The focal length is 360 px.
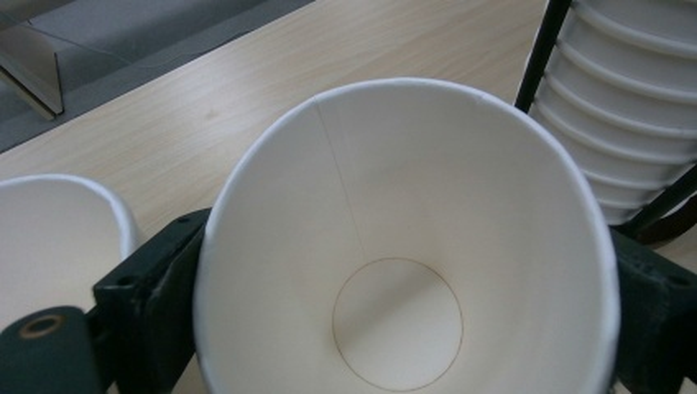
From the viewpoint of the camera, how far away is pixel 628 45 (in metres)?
0.109

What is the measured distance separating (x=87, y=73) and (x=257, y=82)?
1.611 meters

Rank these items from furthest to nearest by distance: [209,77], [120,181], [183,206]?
[209,77]
[120,181]
[183,206]

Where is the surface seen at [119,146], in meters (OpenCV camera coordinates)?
(-0.182, -0.040, 0.281)

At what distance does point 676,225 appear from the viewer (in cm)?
16.6

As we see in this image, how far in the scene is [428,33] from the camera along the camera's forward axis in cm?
28.9

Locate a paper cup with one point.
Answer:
[403, 247]

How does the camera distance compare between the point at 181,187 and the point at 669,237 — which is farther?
the point at 181,187

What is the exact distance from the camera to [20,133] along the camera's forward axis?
134.0 centimetres

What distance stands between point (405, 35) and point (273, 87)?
4.59 inches

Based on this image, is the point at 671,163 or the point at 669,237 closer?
the point at 671,163

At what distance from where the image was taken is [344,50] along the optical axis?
0.298m

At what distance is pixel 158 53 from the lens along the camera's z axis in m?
1.464

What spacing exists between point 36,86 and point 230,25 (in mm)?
739

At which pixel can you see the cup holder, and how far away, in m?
(543,50), 0.131 m

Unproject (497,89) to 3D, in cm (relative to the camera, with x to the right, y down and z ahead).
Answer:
(10.1, -7.4, 24.2)

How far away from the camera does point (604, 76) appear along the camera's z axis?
118 mm

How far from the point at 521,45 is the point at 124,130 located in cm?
32.0

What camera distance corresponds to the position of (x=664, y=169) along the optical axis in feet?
0.443
